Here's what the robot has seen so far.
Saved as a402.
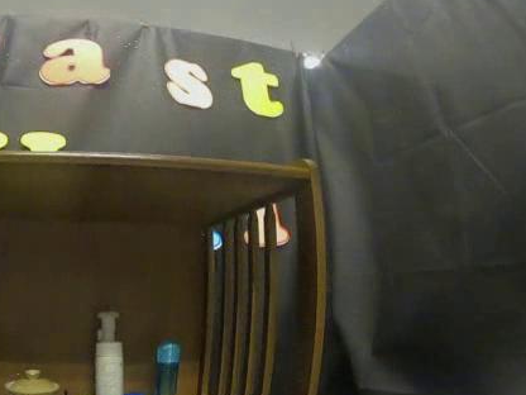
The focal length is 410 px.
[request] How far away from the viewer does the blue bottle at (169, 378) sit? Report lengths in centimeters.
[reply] 55.5 cm.
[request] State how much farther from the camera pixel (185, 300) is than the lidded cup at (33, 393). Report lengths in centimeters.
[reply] 26.2 cm.
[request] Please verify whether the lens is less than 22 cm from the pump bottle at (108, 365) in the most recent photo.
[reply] No.
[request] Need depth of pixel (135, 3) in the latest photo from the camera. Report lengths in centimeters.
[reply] 249.2 cm.
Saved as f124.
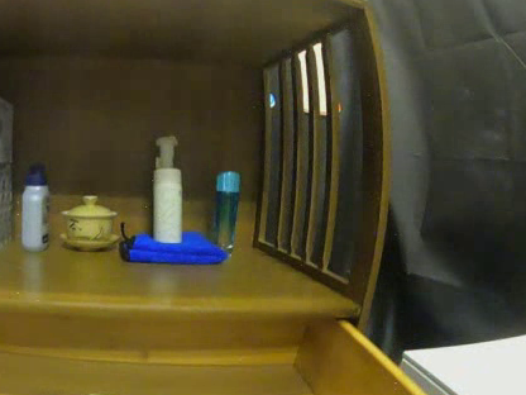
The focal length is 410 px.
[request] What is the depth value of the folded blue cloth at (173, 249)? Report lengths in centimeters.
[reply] 52.7 cm.
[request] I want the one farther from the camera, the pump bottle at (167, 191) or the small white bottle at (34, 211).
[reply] The pump bottle.
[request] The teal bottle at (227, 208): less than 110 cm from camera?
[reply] Yes.
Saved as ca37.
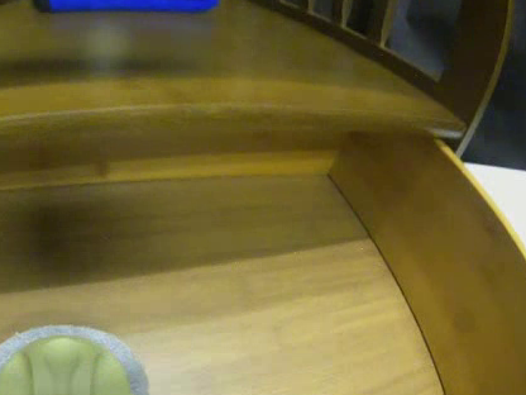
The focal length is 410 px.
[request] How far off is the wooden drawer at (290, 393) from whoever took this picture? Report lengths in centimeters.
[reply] 19.7 cm.
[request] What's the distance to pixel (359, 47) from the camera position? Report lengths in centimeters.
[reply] 32.6 cm.
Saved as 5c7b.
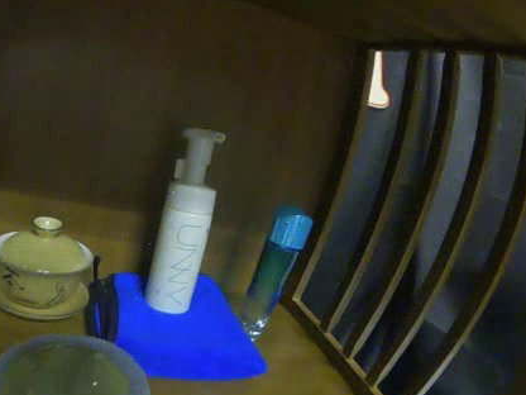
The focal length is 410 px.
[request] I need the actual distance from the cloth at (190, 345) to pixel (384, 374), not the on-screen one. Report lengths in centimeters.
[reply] 17.9 cm.
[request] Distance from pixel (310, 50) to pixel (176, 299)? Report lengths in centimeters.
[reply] 32.3 cm.
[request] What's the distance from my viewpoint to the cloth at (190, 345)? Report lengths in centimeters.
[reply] 29.1 cm.
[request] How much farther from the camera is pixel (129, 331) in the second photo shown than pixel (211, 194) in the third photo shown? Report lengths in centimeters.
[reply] 12.3 cm.
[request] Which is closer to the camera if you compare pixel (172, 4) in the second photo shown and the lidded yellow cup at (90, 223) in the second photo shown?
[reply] Pixel (172, 4) in the second photo shown.
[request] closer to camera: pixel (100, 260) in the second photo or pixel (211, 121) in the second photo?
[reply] Pixel (100, 260) in the second photo.
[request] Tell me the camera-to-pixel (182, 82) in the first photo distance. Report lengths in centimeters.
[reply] 142.9 cm.
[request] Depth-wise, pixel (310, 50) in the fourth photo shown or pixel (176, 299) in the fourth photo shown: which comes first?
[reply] Pixel (176, 299) in the fourth photo shown.
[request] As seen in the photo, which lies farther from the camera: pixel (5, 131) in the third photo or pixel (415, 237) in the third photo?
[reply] Pixel (415, 237) in the third photo.
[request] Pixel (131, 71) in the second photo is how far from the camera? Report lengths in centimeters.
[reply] 65.7 cm.
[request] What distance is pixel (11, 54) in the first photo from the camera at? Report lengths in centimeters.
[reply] 118.6 cm.
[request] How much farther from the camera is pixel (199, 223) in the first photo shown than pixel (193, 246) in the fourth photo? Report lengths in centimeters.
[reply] 37.5 cm.
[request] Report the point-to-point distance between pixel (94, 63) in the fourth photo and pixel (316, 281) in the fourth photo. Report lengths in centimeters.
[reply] 35.7 cm.
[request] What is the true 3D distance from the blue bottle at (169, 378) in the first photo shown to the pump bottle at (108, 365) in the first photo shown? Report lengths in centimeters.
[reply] 9.4 cm.
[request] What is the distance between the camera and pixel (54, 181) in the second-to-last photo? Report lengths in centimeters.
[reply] 24.9 cm.
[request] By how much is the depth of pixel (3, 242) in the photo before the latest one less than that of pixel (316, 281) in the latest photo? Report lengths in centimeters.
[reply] 28.3 cm.
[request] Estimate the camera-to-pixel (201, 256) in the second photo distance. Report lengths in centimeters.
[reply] 53.6 cm.
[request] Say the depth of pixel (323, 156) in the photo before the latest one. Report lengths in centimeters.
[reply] 34.3 cm.
